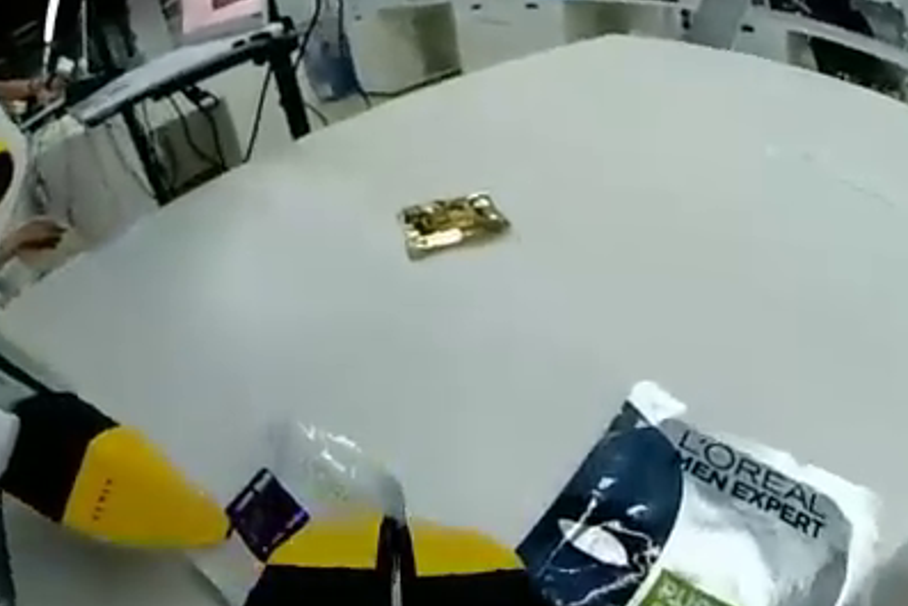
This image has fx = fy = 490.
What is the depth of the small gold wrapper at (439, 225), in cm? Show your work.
True span ~ 6.2 cm
Edge pixels: (406, 233), (499, 212)
Span in pixels = sqrt((499 - 406)**2 + (233 - 212)**2) = 95 px
Distance from the camera = focal length * true span / span in pixels = 490 * 6.2 / 95 = 32.0 cm
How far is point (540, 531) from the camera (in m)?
0.136
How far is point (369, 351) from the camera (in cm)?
22.4
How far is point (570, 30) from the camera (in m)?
2.094
